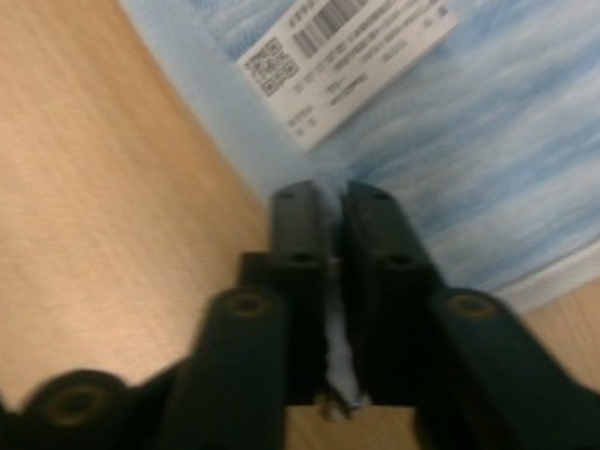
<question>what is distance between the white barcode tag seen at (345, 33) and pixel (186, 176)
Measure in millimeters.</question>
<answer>I get 51 mm.</answer>
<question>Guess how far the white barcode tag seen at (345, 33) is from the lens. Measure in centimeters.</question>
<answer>Roughly 12.0 cm.</answer>
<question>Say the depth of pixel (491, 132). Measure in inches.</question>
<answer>The camera is 4.9 in from pixel (491, 132).</answer>
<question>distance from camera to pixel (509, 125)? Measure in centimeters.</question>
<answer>Around 12.4 cm.</answer>
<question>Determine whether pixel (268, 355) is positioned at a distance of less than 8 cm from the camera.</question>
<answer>yep</answer>
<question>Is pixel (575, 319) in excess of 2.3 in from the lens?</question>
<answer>yep</answer>
